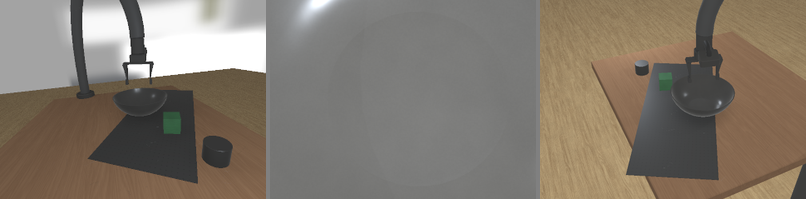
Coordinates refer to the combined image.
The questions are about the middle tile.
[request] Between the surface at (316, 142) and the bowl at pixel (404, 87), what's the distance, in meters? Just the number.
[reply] 0.046
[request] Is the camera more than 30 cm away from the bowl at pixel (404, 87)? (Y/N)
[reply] N.
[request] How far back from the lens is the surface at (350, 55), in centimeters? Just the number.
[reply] 18.5
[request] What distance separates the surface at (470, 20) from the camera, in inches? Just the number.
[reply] 7.0
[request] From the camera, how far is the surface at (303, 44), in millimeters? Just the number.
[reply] 181
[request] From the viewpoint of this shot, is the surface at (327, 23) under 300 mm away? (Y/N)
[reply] Y.
